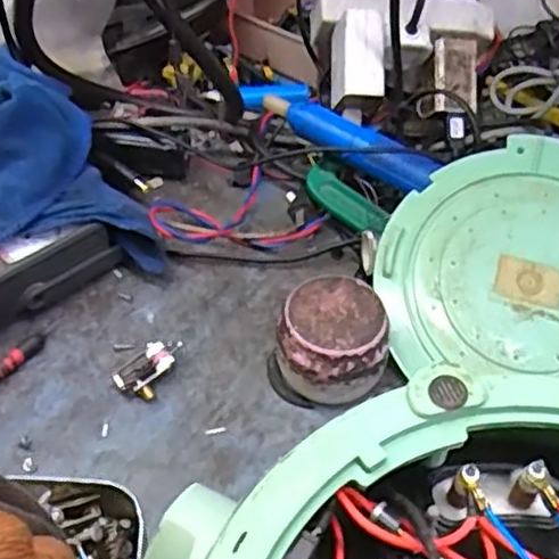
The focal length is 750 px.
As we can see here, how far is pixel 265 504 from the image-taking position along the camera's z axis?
0.707 feet

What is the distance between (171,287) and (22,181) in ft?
0.363

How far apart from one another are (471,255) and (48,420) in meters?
0.261

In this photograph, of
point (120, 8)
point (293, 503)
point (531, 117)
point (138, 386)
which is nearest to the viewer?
point (293, 503)

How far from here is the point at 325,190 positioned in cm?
52.4

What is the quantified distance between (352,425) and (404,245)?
9.30 inches

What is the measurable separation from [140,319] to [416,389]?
0.265m

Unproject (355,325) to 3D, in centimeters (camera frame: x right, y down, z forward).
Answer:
(4.1, 2.4, 40.1)

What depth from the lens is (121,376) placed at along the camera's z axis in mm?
427

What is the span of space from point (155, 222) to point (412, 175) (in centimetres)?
16.9

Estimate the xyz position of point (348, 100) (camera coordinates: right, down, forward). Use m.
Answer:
(0.051, -0.131, 0.544)

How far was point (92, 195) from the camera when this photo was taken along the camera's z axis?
18.84 inches

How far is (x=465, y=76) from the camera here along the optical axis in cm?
55.9

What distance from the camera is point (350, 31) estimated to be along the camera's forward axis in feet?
1.687

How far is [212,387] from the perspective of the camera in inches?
17.35

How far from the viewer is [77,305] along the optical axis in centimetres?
48.0

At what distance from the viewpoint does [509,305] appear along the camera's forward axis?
0.434 meters

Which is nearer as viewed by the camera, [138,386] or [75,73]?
[138,386]

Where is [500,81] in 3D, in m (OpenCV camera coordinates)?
(0.175, -0.157, 0.582)

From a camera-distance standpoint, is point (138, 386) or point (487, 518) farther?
point (138, 386)

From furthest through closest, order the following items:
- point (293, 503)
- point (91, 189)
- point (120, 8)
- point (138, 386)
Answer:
1. point (120, 8)
2. point (91, 189)
3. point (138, 386)
4. point (293, 503)

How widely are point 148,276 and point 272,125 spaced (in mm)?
158

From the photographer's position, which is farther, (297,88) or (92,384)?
(297,88)
